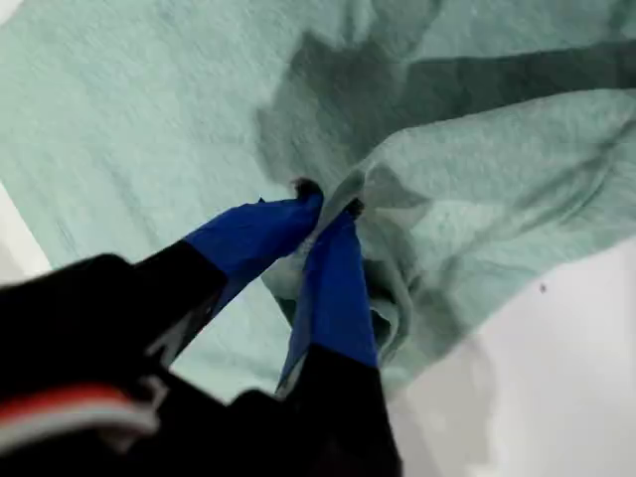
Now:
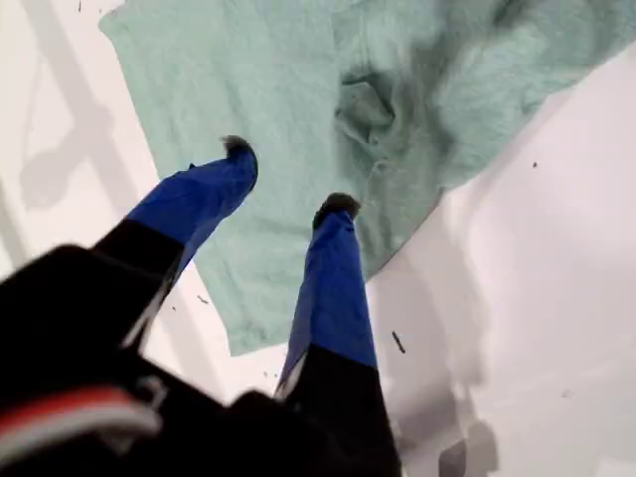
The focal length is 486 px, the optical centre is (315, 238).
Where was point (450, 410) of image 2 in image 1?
out of view
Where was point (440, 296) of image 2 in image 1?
[397, 424]
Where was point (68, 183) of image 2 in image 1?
out of view
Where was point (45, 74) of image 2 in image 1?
out of view
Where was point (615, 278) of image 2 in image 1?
[609, 409]
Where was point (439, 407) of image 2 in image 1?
out of view
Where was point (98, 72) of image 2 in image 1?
out of view
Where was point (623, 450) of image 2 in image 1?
out of view
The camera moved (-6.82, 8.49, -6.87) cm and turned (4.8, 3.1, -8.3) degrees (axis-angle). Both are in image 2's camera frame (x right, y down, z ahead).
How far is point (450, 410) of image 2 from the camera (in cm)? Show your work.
Match in image 1: out of view, so can't triangulate
Depth by eye ≈ 33.9 cm
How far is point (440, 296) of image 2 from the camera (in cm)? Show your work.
Match in image 1: (397, 424)
Lens distortion: small
Corrected for the turn = (397, 424) rotated by (-4.8, -3.1, 8.3) degrees = (341, 479)
Disparity in y = 479 − 296 = 183 px
Pixels from centre = 479 − 238 = 241 px
Depth = (focal length × move down − pixels from centre × move ahead) / disparity = (486 × 8.49 − 241 × (-6.87)) / 183 = (4126.14 − (-1655.67)) / 183 = 5781.81 / 183 = 31.6 cm
